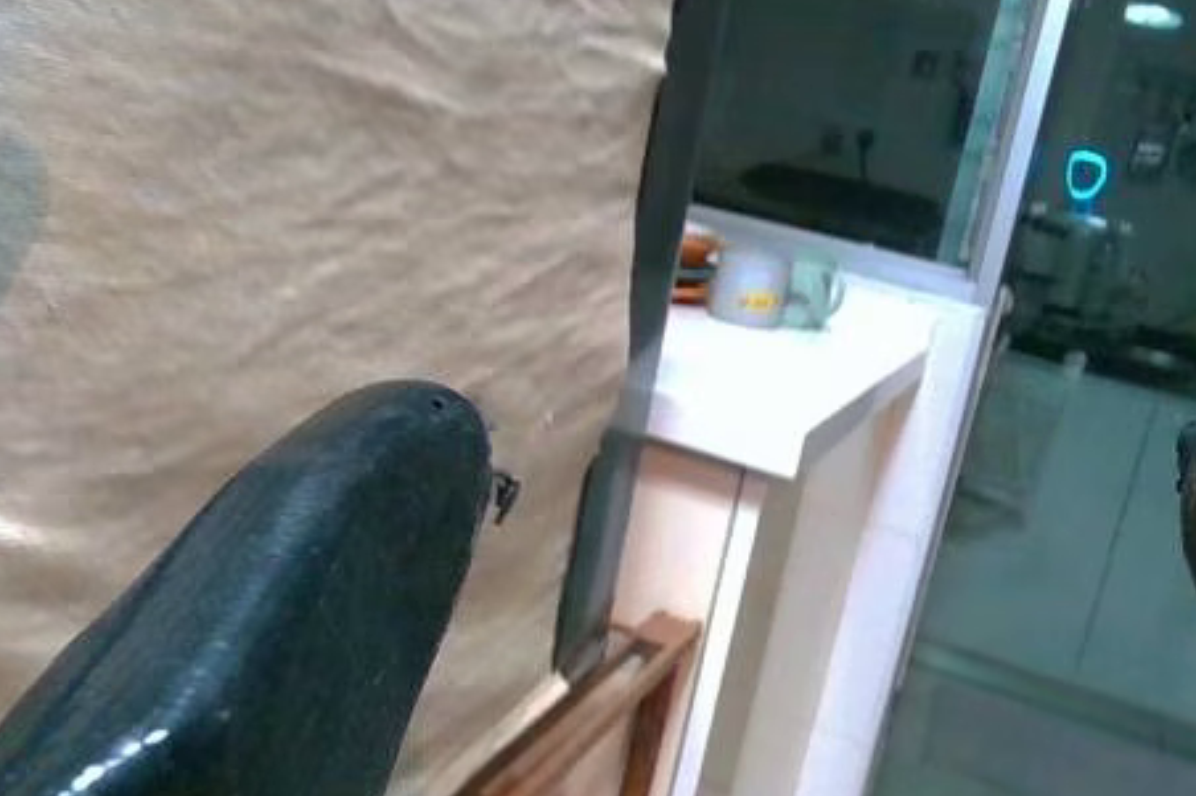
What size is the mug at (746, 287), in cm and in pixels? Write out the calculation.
Physical size ≈ 7.7 cm
Endpoints: (711, 278), (786, 297)
Apparent size = √((786 - 711)² + (297 - 278)²) = 77 px
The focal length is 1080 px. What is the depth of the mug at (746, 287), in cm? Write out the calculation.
Distance = focal length · physical size / apparent size = 1080 · 7.7 / 77 = 108.0 cm
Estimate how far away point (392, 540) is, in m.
0.079
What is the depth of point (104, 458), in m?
0.280
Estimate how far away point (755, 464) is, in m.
0.746
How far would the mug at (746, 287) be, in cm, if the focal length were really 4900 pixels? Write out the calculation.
Distance = focal length · physical size / apparent size = 4900 · 7.7 / 77 = 490.0 cm
